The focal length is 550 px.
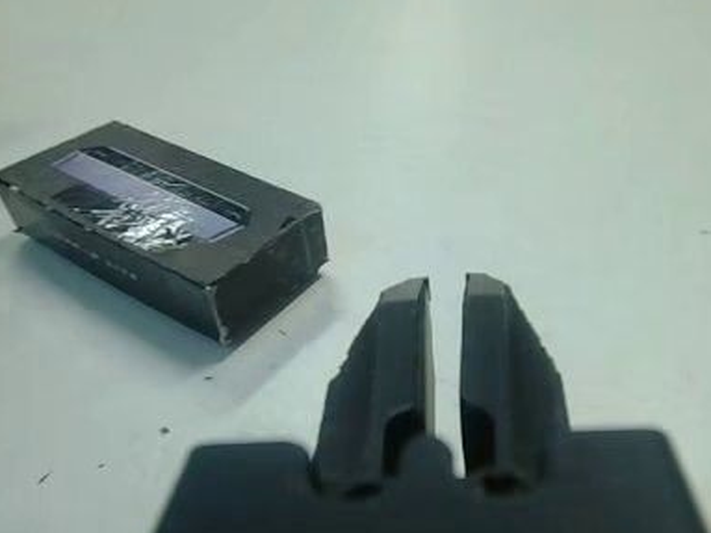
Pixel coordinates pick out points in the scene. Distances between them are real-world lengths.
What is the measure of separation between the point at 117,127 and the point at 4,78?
0.517ft

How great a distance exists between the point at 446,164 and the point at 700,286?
0.430 ft

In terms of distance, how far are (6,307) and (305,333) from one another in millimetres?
105

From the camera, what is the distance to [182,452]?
0.531 ft

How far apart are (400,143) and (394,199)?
0.050 meters

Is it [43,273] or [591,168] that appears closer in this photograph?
[43,273]

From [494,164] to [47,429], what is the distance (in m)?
0.213

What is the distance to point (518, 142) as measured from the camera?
290 mm

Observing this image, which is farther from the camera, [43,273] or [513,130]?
[513,130]

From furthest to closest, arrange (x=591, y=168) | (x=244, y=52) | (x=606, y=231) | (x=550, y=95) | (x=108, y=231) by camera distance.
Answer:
(x=244, y=52) → (x=550, y=95) → (x=591, y=168) → (x=606, y=231) → (x=108, y=231)

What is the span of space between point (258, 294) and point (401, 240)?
0.067 m

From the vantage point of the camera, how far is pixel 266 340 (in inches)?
7.57

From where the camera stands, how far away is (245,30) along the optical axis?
0.414 m

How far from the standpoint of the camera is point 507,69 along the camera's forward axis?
1.183 feet

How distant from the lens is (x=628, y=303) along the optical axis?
19.7 cm

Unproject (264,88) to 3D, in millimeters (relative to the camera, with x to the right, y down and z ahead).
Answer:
(-52, -104, 345)

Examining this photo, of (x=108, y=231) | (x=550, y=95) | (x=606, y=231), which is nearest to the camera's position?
(x=108, y=231)

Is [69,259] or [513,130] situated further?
[513,130]

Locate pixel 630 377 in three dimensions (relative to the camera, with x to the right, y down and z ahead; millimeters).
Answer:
(91, 37, 171)

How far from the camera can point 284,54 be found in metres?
0.381

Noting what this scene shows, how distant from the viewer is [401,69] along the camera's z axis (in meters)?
0.363

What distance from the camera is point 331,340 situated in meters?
0.190

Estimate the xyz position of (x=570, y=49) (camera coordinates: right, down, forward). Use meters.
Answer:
(0.152, -0.154, 0.385)
